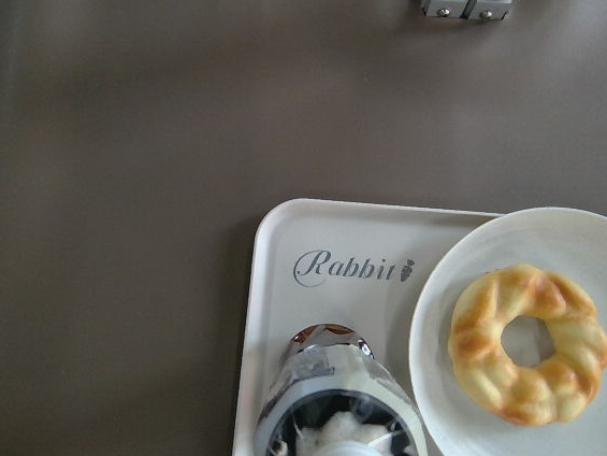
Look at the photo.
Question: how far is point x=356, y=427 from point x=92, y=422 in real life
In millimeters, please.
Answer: Looks like 258 mm.

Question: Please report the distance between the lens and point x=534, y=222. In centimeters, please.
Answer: About 34.2 cm from the camera.

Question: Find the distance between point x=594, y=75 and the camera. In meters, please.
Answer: Roughly 0.380 m.

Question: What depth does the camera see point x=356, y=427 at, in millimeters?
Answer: Around 171 mm.

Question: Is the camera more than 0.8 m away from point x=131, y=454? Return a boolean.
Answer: False

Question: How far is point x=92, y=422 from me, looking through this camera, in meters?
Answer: The camera is 0.355 m from point x=92, y=422.

